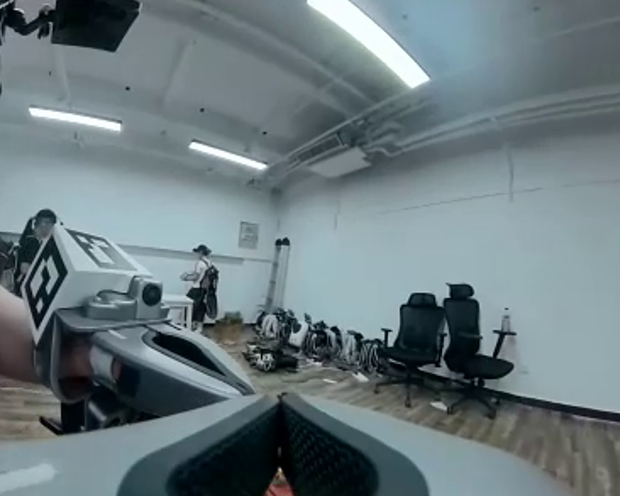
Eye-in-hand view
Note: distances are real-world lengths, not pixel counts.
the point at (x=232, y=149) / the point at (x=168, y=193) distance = 1.50 m
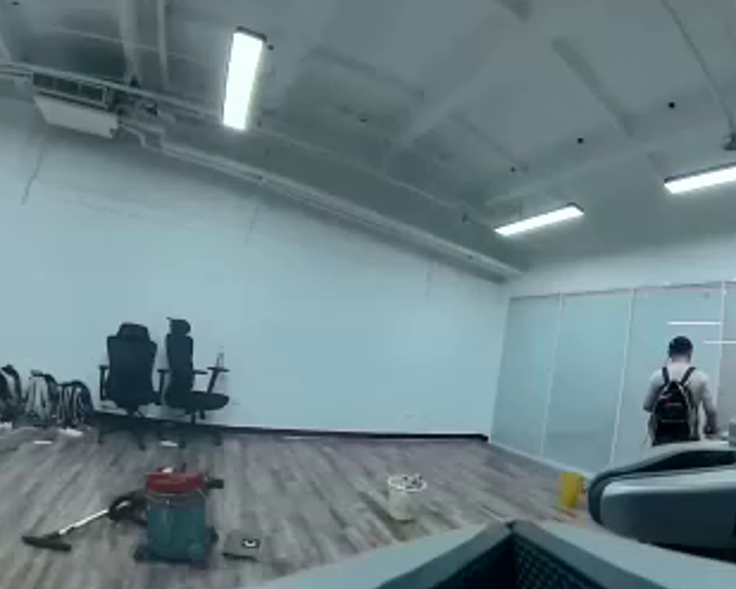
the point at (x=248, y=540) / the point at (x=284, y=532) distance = 0.23 m
